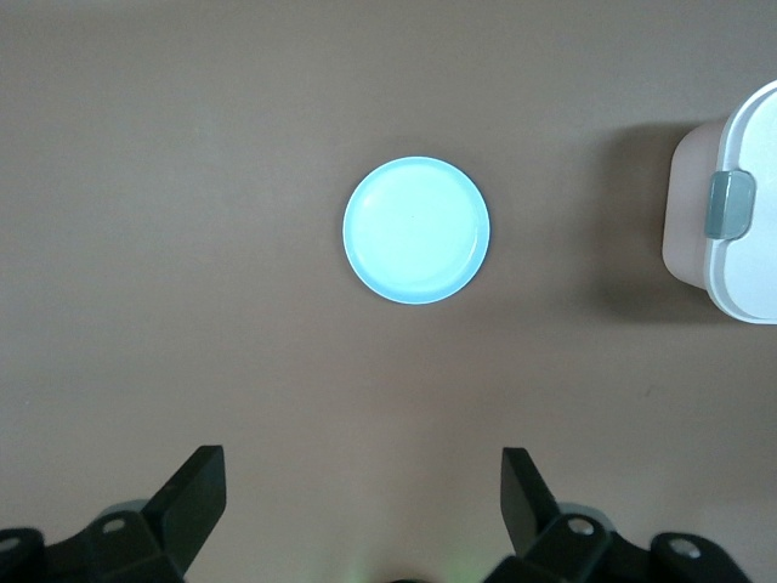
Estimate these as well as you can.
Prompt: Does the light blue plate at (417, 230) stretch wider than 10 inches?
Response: no

